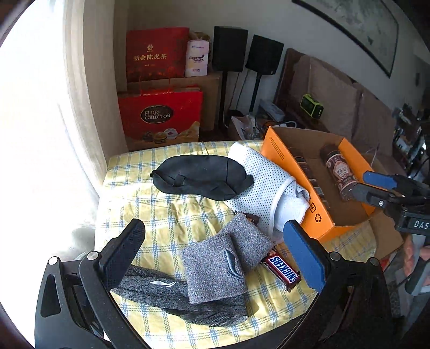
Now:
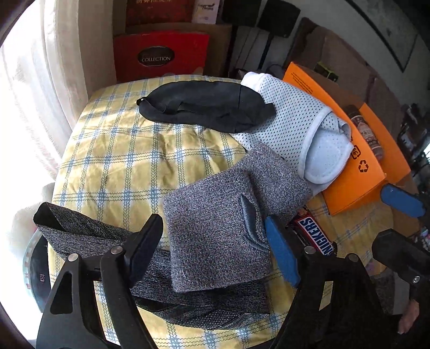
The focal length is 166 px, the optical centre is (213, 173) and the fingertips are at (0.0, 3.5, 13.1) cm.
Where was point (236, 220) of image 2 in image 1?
[223, 263]
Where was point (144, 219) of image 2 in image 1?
[169, 263]
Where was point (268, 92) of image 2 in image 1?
[248, 164]
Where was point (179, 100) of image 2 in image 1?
[183, 176]
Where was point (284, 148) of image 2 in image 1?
[259, 209]
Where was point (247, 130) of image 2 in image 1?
[233, 197]
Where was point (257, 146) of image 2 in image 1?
[239, 211]
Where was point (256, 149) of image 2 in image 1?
[236, 218]
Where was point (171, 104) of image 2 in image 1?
[177, 180]
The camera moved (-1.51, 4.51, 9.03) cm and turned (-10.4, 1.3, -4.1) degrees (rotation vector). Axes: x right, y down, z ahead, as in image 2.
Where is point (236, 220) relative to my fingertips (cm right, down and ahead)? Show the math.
In image 1: (223, 263)
Lens distortion: large, but it mostly cancels out here
Corrected for the turn = (223, 263) rotated by (10.4, -1.3, 4.1) degrees = (214, 227)
Disparity in x = 214 - 236 = -22 px
Pixels from centre = 214 - 213 = 1 px
Depth = (focal length · move right - pixels from centre · move ahead) / disparity = (166 · (-1.51) - 1 · 9.03) / (-22) = (-250.66 - 9.03) / (-22) = -259.69 / (-22) = 11.8 cm
Right of the camera ≈ 1.7 cm
Down from the camera ≈ 3.5 cm
From the fingertips = (right, down, depth) - fingertips = (1.7, 3.5, 11.8) - (0.0, 3.5, 13.1) = (1.7, 0.0, -1.3) cm
Between the fingers? yes
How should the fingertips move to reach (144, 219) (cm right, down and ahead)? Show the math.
In image 1: (169, 263)
Lens distortion: too large to triangulate
Estimated depth ≈ 13.8 cm
Right of the camera ≈ -6.3 cm
Down from the camera ≈ 4.2 cm
From the fingertips = (right, down, depth) - fingertips = (-6.3, 4.2, 13.8) - (0.0, 3.5, 13.1) = (-6.3, 0.7, 0.7) cm
Between the fingers? no
